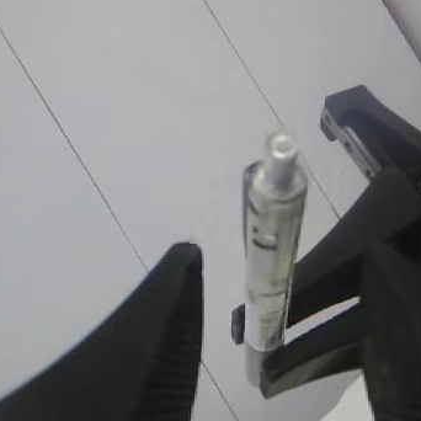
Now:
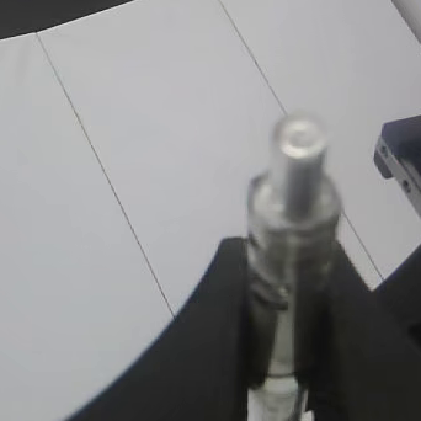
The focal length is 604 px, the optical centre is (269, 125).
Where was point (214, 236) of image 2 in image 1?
[148, 139]
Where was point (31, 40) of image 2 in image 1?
out of view
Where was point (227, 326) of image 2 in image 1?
on the gripper
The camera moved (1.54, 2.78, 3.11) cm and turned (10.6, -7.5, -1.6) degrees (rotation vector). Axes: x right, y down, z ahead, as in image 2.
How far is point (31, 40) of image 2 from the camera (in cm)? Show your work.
Same point in image 1: out of view, so can't triangulate
Depth ≈ 108.5 cm
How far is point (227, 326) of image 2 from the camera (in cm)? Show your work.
Same point in image 1: it moves with the camera, so can't triangulate
Depth ≈ 8.6 cm
